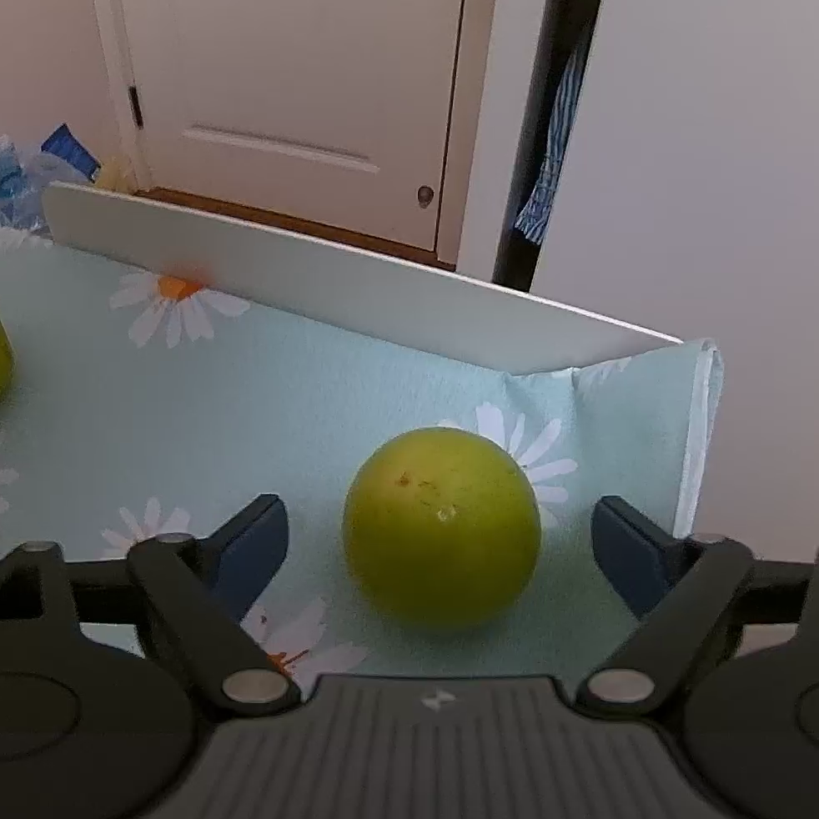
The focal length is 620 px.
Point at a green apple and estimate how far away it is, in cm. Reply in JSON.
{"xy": [443, 536], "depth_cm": 13.7}
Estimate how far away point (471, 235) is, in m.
0.280
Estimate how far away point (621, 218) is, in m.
0.247
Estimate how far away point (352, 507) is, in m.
0.149
